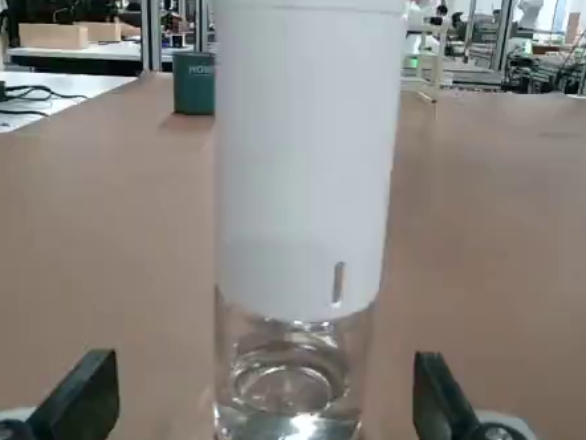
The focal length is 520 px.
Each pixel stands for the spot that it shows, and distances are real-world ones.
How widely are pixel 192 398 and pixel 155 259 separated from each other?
0.470ft

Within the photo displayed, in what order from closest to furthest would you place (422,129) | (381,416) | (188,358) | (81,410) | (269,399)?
(81,410) < (269,399) < (381,416) < (188,358) < (422,129)

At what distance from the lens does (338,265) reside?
6.52 inches

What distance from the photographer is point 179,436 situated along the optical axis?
0.212 metres

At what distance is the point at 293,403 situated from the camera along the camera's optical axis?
0.185 metres

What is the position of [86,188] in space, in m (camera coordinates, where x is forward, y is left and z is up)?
(0.484, 0.194, 0.030)

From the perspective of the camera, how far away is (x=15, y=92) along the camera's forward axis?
1.013m

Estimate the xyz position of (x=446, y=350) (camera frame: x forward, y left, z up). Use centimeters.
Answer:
(27.4, -8.1, -6.8)

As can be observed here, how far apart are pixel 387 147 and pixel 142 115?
73.3 centimetres

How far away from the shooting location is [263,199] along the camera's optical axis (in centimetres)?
15.7

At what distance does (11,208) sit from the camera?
0.429m

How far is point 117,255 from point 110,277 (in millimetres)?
33

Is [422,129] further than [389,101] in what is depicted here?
Yes

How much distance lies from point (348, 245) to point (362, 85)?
0.050 m

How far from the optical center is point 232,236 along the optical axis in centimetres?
16.9

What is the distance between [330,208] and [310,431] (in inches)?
3.40

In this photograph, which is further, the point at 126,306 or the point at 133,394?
the point at 126,306

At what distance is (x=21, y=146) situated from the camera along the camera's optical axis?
61.7cm

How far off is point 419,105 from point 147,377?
3.091ft

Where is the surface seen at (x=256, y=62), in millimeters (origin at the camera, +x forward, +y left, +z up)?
(143, 10, 44)

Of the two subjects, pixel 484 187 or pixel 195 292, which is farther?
pixel 484 187

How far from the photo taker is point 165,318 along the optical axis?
289 millimetres

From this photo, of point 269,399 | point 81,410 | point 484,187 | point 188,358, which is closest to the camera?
point 81,410
